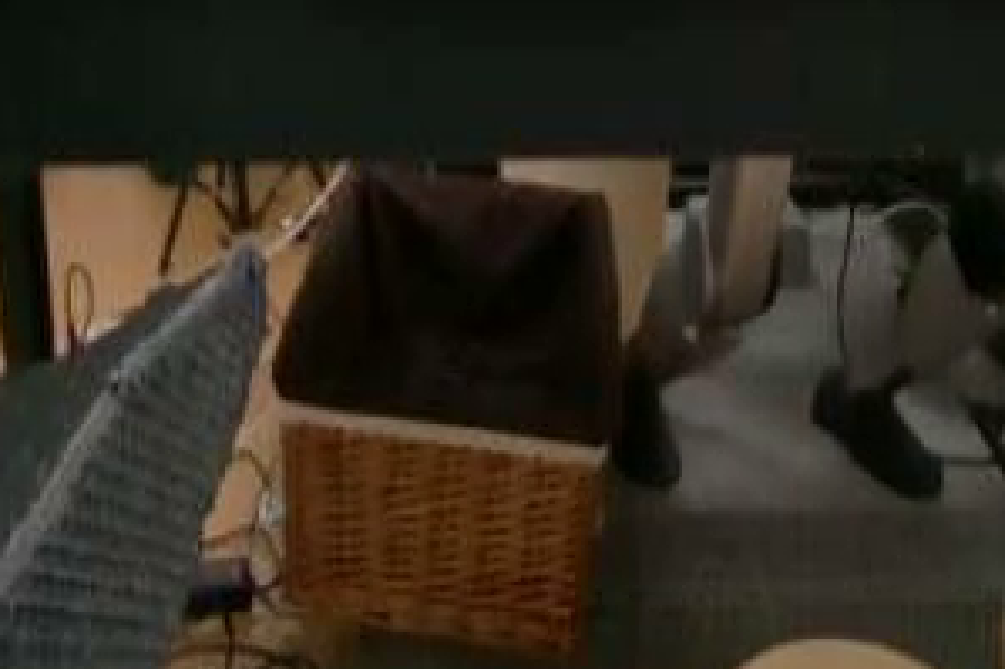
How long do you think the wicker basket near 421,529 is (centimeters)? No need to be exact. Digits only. 30
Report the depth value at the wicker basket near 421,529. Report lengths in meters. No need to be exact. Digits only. 1.05
